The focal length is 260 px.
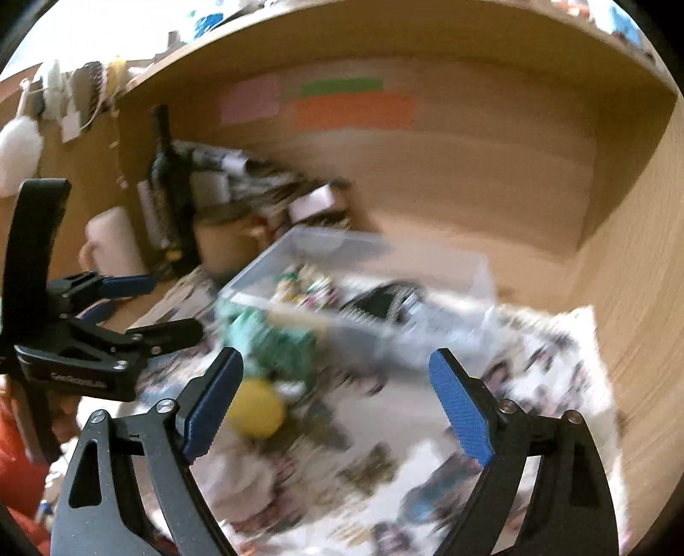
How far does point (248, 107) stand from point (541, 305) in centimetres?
61.4

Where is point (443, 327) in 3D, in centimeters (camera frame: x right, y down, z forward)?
(9.3, 3.7, 21.2)

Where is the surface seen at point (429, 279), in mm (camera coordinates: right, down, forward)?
(127, -6, 338)

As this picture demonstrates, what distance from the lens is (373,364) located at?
22.9cm

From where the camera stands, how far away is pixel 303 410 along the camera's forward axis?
21.4cm

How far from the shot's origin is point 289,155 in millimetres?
440

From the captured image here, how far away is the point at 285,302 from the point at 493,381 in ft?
0.801

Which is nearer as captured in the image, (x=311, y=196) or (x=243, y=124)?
(x=311, y=196)

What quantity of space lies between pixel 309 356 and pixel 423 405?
11.3 centimetres

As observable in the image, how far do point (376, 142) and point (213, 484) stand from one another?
474 millimetres

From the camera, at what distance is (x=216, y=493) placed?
5.53 inches

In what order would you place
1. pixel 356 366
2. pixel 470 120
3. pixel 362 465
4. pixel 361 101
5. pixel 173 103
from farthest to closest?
pixel 173 103
pixel 361 101
pixel 470 120
pixel 356 366
pixel 362 465

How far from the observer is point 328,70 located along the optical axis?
0.328 m

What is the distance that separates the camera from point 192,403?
7.0 cm

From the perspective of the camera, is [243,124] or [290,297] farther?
[243,124]

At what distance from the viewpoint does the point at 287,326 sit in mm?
228

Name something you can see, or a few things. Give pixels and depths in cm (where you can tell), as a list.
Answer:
- yellow soft ball [257, 409]: 17.1 cm
- clear plastic box [351, 257]
- butterfly-print cloth [406, 411]: 20.8 cm

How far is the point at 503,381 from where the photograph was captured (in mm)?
215
